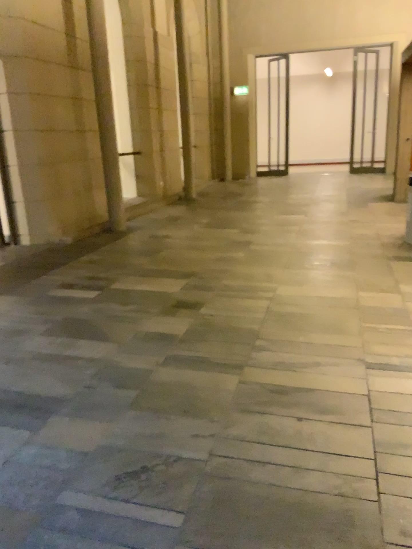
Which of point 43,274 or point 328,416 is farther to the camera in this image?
point 43,274

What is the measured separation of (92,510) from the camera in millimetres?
1515

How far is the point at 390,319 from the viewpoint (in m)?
2.97

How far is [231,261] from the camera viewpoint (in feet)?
14.0

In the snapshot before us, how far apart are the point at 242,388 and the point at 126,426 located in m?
0.59

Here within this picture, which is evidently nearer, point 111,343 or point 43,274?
point 111,343

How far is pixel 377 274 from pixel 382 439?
7.53 ft

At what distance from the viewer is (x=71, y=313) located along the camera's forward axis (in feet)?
10.6

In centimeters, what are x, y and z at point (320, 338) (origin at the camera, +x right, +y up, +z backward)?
(67, -41, -271)

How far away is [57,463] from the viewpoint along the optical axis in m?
1.73

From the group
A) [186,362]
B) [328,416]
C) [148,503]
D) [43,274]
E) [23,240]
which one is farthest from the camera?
[23,240]

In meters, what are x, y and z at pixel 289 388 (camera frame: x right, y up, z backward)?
(0.40, -0.57, -2.19)

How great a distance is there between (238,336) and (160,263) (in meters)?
1.67

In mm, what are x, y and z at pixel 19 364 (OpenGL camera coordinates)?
(-1017, -527, -2520)

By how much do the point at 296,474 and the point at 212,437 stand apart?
0.37 meters

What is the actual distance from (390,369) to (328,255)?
2.19 m

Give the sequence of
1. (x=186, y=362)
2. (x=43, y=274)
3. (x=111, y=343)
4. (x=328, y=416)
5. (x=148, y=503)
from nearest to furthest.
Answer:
1. (x=148, y=503)
2. (x=328, y=416)
3. (x=186, y=362)
4. (x=111, y=343)
5. (x=43, y=274)

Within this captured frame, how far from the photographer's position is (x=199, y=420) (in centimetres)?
196

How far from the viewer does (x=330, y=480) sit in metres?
1.60

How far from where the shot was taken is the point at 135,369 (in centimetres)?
244

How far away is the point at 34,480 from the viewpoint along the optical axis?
65.2 inches

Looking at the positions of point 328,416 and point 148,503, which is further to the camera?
point 328,416

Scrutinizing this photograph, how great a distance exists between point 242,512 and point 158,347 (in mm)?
1302
